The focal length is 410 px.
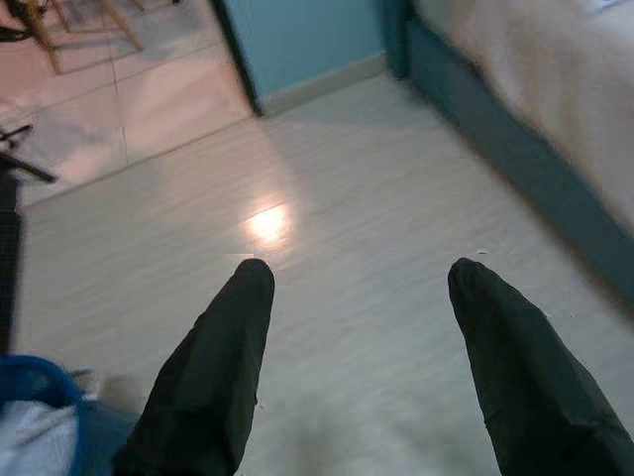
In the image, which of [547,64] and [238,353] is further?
[547,64]

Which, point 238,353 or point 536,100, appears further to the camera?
point 536,100

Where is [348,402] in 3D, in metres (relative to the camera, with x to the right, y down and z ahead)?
(0.055, 0.333, 0.809)

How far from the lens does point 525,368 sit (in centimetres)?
6.8

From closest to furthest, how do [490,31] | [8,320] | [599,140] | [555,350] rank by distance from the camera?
1. [555,350]
2. [599,140]
3. [490,31]
4. [8,320]

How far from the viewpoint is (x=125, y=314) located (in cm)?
101.7

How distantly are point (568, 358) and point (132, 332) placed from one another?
105.8 centimetres

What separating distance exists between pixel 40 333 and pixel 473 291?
4.040ft

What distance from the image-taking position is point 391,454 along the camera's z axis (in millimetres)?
745

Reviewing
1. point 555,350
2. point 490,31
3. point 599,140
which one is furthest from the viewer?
point 490,31

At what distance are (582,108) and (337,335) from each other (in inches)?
24.11

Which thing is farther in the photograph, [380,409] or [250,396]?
[380,409]

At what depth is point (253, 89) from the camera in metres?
1.27

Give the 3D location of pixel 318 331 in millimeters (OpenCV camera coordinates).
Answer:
(-5, 211, 895)

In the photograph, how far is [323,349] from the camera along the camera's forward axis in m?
0.87

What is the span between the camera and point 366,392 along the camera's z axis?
81.1cm

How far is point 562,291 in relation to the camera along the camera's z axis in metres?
0.83

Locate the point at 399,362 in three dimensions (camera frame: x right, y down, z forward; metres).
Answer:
(0.161, 0.257, 0.823)

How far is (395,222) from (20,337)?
100.2 centimetres

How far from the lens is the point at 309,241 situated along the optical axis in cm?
103.1

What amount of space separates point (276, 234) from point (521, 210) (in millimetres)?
601

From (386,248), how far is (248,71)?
701mm

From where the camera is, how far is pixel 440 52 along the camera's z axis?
3.130 feet
